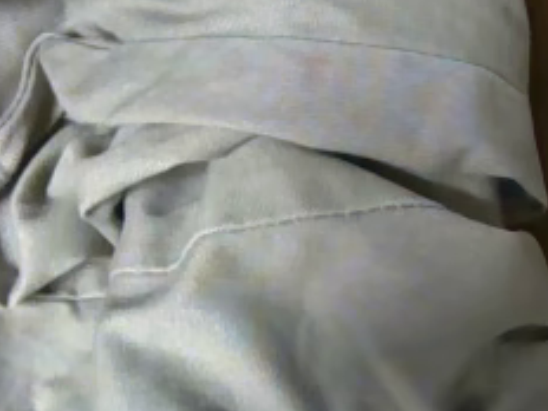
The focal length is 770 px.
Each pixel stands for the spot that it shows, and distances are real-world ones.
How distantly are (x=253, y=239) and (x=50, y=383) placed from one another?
69 millimetres

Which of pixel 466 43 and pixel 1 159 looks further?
pixel 1 159

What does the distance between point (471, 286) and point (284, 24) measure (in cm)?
7.0

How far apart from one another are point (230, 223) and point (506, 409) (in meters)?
0.07

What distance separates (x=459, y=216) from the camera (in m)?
0.15

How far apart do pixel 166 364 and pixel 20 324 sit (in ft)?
0.17

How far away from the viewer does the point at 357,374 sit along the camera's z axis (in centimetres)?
15.6

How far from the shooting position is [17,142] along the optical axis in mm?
211

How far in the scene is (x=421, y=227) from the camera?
153 mm

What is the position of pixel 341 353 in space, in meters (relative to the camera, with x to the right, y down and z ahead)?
(0.014, 0.031, 0.157)

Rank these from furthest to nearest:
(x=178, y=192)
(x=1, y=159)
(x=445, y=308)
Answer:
(x=1, y=159) > (x=178, y=192) > (x=445, y=308)

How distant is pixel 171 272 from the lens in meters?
0.17

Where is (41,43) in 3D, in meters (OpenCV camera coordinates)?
(-0.056, -0.040, 0.211)

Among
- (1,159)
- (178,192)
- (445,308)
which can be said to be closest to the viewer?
(445,308)

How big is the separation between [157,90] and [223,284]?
0.05 metres

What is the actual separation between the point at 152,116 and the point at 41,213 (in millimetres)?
41

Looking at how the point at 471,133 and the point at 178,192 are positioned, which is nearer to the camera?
the point at 471,133

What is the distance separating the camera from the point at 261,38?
0.572ft

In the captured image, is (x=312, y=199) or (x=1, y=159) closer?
(x=312, y=199)

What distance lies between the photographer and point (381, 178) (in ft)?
0.53

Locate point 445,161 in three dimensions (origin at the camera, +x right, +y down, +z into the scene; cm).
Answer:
(3.6, -0.9, 15.9)

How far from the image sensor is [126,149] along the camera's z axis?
183 millimetres

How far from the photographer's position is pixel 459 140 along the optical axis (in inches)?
6.24
